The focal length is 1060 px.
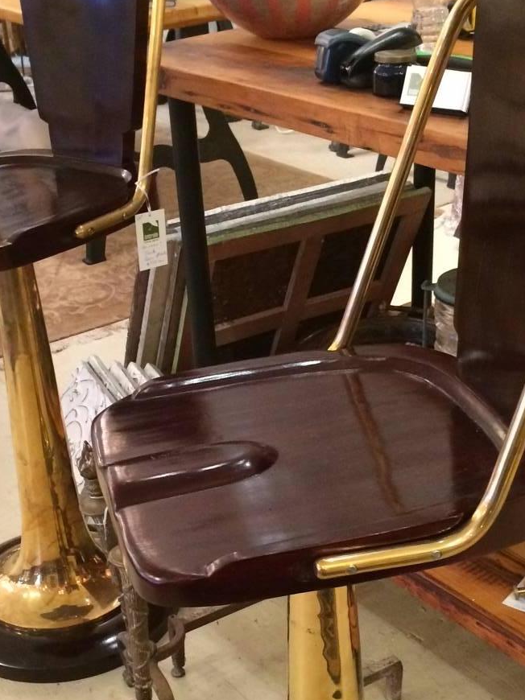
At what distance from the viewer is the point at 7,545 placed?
6.65 ft

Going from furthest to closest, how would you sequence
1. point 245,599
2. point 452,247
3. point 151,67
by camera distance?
point 452,247
point 151,67
point 245,599

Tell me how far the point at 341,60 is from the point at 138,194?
348 millimetres

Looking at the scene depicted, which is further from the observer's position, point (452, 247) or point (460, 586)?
point (452, 247)

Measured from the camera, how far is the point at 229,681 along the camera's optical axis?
5.64 ft

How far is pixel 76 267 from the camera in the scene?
359 centimetres

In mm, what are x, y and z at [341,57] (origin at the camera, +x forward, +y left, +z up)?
(1544, -111, 414)

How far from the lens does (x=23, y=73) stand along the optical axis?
238 inches

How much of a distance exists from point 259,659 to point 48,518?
17.2 inches

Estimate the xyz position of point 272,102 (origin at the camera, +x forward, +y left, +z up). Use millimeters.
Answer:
(1528, -14, 347)

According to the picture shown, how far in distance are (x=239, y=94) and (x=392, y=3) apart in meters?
0.67

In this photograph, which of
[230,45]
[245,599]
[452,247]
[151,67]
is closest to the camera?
[245,599]

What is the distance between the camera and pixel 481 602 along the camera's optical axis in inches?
62.0

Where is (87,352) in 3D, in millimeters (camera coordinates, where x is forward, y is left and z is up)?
(2952, 487, -9)

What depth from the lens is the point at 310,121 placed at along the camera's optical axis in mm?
1482

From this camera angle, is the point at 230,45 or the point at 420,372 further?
the point at 230,45

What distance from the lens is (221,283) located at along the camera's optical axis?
83.8 inches

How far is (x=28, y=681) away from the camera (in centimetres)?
173

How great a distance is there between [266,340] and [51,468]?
0.64m

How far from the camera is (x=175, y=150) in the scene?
1.85 m

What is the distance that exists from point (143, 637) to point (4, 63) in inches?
110

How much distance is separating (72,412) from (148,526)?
1.22 metres

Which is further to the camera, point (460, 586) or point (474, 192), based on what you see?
point (460, 586)
